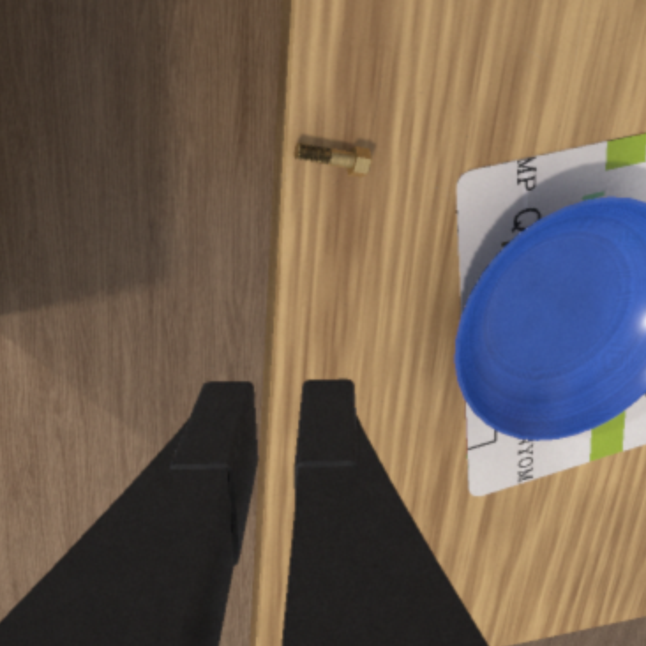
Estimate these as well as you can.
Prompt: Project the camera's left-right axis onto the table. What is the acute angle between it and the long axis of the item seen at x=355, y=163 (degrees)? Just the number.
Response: 14

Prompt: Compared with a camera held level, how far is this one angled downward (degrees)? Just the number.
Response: 57

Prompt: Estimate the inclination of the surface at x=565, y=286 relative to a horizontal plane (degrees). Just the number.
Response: 0

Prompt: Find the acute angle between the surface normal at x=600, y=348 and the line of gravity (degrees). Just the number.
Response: 25

